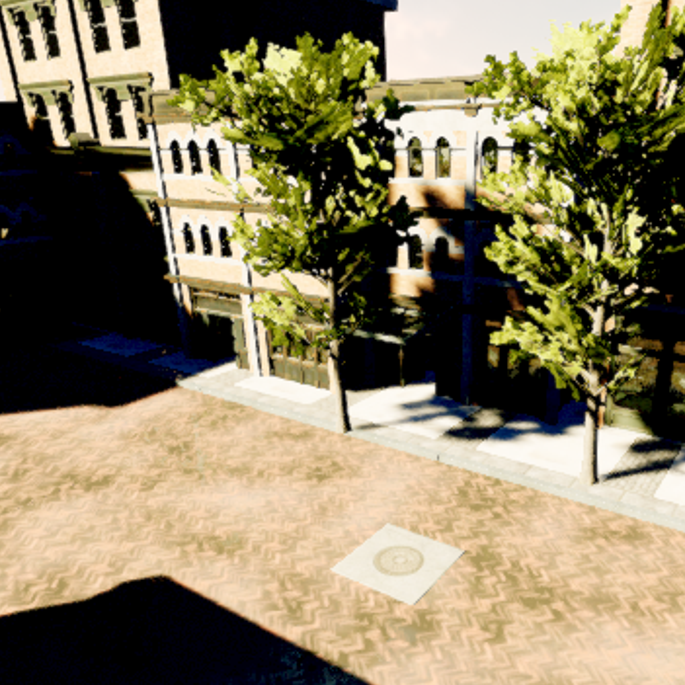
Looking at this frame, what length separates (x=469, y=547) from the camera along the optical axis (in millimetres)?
12990

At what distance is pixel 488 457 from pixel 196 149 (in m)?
15.0

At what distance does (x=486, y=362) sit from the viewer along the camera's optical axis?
1994cm

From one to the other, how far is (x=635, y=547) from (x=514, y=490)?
340 centimetres

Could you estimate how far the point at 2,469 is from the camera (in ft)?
59.8

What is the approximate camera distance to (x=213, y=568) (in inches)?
513

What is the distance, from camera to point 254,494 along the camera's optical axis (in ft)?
52.2

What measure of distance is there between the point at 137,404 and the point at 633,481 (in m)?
16.2

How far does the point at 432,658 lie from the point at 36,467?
1292cm

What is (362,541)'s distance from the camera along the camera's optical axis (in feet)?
44.4

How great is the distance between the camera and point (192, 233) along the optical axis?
24968 mm

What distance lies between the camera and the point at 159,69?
24174 millimetres

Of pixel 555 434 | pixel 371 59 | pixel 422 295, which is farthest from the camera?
pixel 422 295

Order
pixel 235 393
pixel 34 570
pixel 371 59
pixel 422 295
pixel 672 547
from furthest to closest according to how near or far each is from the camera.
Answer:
pixel 235 393 → pixel 422 295 → pixel 371 59 → pixel 34 570 → pixel 672 547

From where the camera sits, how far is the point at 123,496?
641 inches

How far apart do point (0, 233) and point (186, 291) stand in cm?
1006

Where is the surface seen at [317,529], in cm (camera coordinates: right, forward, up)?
(-54, 1413, -434)

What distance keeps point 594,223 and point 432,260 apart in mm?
6455

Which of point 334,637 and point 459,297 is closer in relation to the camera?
point 334,637

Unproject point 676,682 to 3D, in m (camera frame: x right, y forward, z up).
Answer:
(5.42, 8.97, -5.52)

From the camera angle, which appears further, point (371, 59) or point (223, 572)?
point (371, 59)

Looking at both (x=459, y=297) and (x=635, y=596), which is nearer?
(x=635, y=596)

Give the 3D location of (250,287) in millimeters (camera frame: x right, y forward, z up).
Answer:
(-3066, 23030, 1789)
